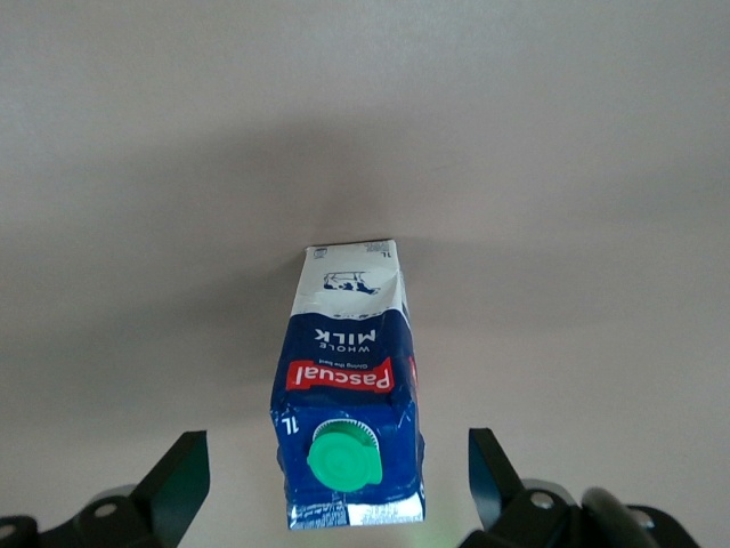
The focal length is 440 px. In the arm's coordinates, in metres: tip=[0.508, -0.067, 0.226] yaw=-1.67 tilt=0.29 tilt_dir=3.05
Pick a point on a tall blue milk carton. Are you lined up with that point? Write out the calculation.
Tall blue milk carton: pixel (343, 394)
Where the gripper would land: (349, 256)
Offset right in the image ≈ 0.000 m
Offset up in the image ≈ -0.019 m
Image right, in the arm's axes = (cos(yaw), sin(yaw)) = (cos(-1.67), sin(-1.67)) = (-0.099, -0.995)
Image up, in the arm's axes = (-sin(yaw), cos(yaw)) = (0.995, -0.099)
Move = offset right × image right + offset up × image up = 0.000 × (-0.099, -0.995) + (-0.019) × (0.995, -0.099) = (-0.019, 0.002) m
Goal = tip + move = (0.508, -0.067) + (-0.019, 0.002) = (0.489, -0.065) m
Length of the move = √((-0.019)² + 0.002²) = 0.019 m
Lined up (within 0.02 m)? 0.019 < 0.02, so yes
